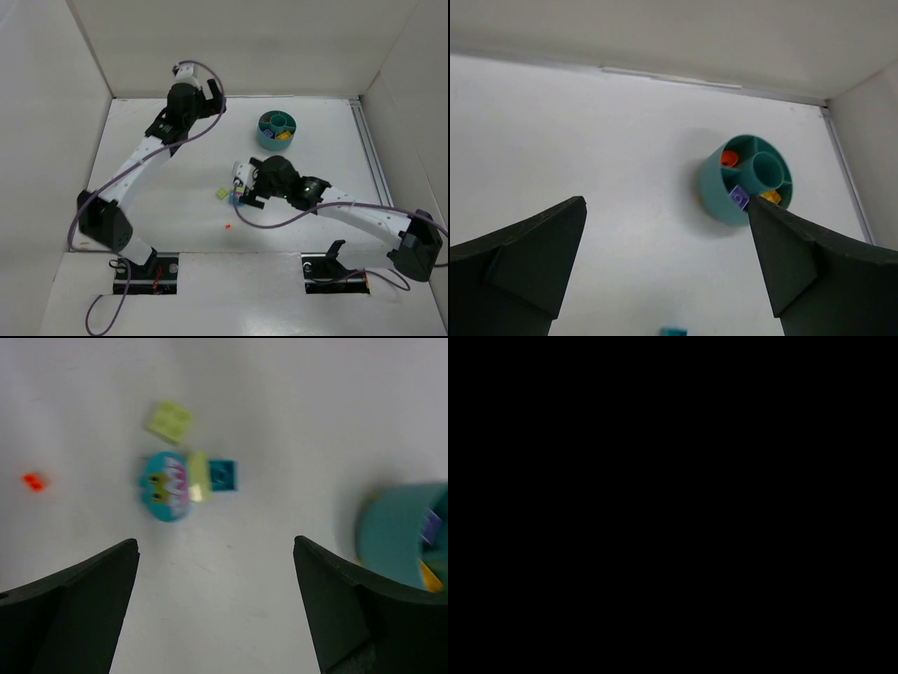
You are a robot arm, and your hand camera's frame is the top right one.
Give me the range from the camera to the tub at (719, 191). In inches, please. ~16.9 in.
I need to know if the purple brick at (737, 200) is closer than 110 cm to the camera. Yes.
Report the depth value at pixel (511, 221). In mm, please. ~372 mm.
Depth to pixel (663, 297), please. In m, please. ~0.416 m.
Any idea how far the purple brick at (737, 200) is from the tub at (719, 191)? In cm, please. ~3.6 cm.
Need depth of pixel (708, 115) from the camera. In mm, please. ~582 mm.
